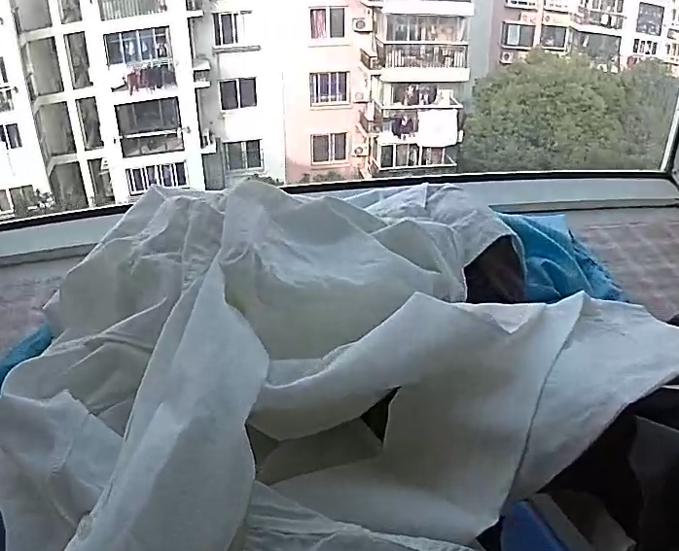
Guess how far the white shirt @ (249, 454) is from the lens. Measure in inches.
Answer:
It's 9.0 in away.
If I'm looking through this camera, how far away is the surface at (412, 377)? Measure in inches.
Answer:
That's 10.0 in.
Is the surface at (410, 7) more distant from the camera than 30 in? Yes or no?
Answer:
No.
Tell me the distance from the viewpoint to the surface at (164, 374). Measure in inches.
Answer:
It's about 10.2 in away.
